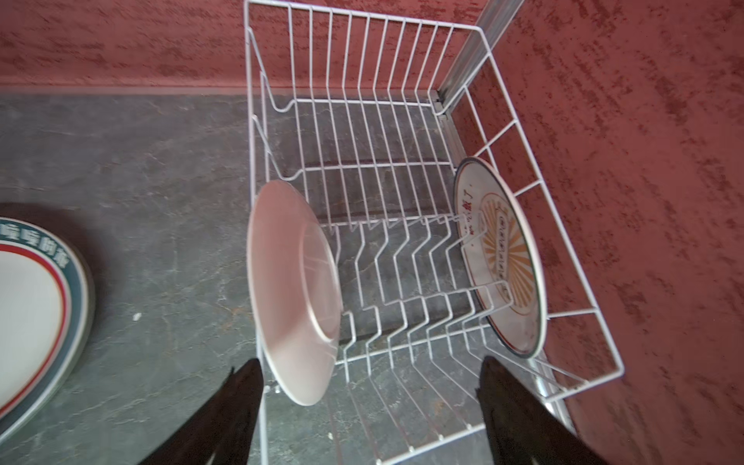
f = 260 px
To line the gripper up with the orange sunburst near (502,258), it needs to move 15.2 cm to the right.
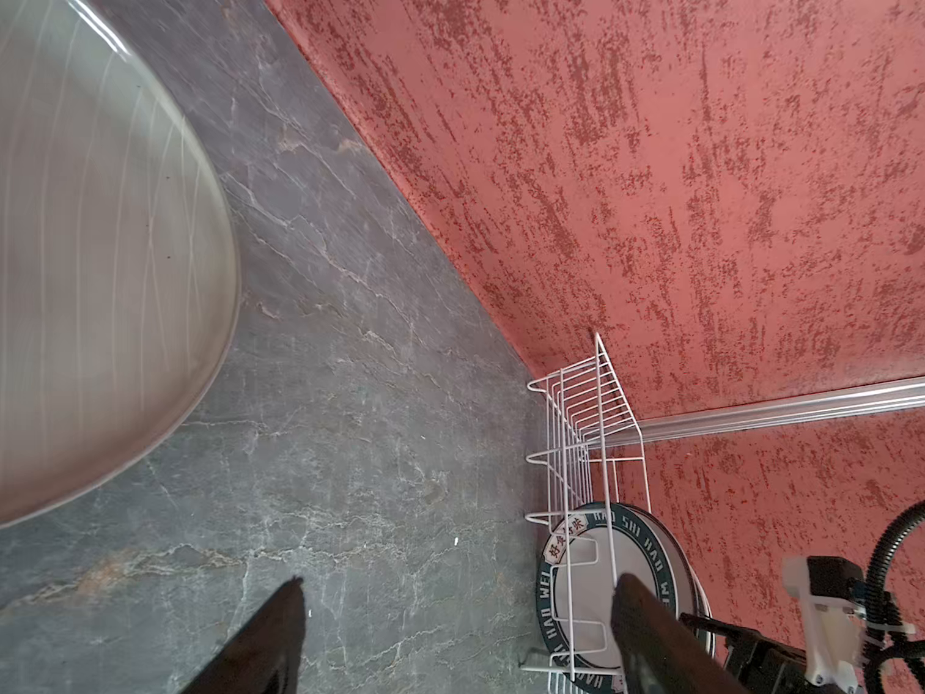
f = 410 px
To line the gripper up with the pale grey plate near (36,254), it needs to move 16.6 cm to the left.
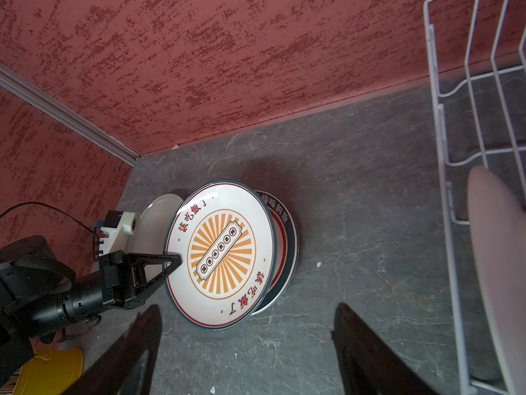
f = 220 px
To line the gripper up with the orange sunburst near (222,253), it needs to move 3.0 cm to the left.
